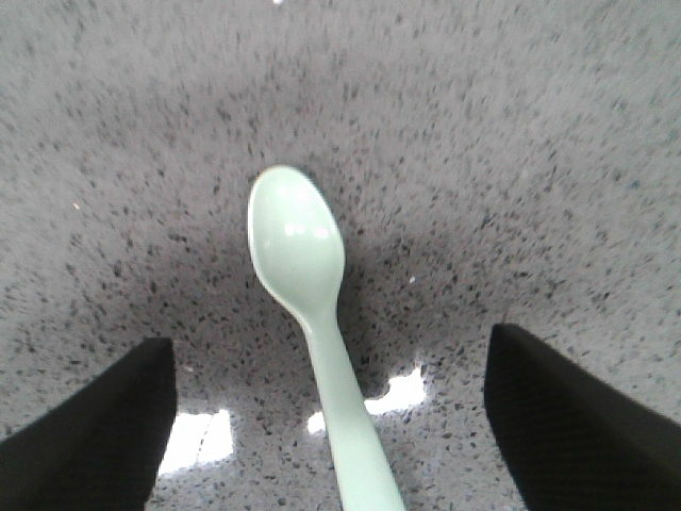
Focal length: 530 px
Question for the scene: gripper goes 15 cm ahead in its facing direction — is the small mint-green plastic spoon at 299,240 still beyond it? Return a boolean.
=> False
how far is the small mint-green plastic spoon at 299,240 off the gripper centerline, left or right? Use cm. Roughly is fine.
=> It comes to 1 cm to the left.
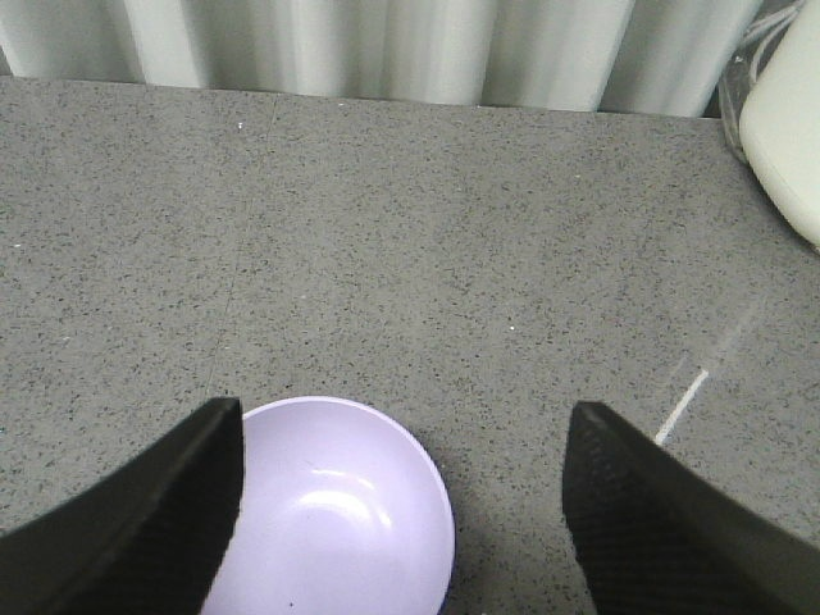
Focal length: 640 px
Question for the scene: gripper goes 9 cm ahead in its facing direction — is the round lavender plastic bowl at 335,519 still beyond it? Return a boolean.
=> True
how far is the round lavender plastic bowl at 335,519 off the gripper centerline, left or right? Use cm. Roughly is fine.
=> It comes to 4 cm to the left.
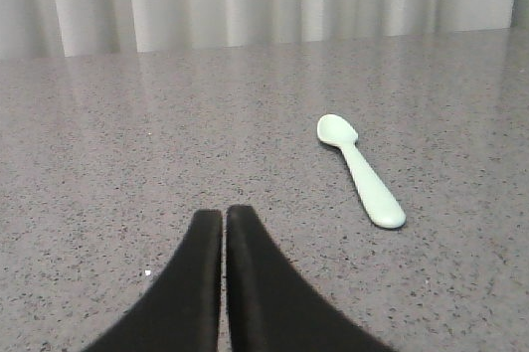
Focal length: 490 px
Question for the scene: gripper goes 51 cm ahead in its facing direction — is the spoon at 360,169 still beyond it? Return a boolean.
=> False
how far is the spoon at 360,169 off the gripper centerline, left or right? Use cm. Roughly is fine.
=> It comes to 11 cm to the right.
